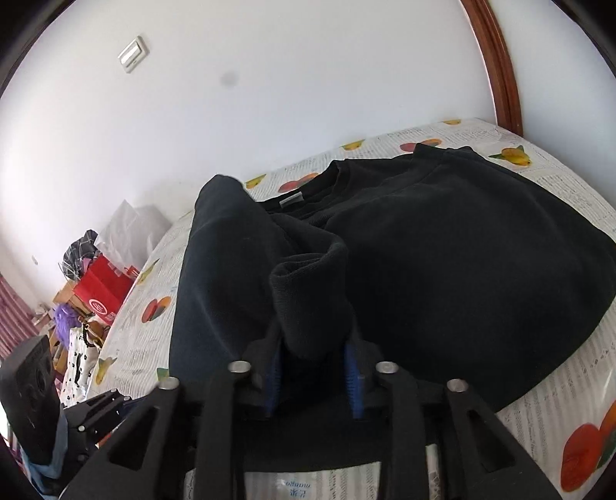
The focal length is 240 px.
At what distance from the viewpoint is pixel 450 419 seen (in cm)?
5.2

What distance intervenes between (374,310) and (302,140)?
1.474 feet

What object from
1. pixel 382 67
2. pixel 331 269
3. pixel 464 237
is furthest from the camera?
pixel 382 67

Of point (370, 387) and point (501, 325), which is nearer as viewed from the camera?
point (370, 387)

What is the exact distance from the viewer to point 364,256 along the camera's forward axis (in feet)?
0.598

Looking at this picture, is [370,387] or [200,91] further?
[200,91]

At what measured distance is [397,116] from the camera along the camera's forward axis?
1.406 ft

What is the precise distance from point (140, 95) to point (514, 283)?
0.764 metres

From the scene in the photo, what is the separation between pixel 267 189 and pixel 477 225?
38.8 centimetres

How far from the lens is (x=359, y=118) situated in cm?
44.0

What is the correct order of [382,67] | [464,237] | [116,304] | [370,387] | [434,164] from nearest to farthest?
1. [370,387]
2. [464,237]
3. [434,164]
4. [382,67]
5. [116,304]

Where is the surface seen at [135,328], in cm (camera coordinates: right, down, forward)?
(-29.1, 11.2, 30.0)

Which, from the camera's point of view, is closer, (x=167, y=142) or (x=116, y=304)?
(x=167, y=142)

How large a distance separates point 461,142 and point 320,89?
0.983 feet

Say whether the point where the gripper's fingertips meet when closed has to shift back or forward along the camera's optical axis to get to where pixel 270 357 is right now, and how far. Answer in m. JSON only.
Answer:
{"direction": "back", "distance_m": 0.045}

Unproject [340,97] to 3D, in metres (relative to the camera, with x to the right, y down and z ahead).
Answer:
(0.060, -0.343, 0.413)

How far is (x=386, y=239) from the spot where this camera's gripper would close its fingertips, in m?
0.096

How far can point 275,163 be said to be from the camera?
522 millimetres

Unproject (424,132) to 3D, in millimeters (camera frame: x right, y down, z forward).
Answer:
(224, -256, 385)

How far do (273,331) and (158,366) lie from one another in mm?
220

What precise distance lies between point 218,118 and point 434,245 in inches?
20.52

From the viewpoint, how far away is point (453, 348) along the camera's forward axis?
0.117 meters

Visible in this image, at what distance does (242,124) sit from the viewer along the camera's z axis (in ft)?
1.499

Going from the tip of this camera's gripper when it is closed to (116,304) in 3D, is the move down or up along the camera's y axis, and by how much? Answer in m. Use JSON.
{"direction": "down", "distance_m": 0.111}

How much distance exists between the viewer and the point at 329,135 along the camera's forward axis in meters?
0.472

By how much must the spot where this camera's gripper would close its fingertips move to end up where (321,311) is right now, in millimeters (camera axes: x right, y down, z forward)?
(3, -15, -30)

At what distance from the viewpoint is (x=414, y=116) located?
1.384 ft
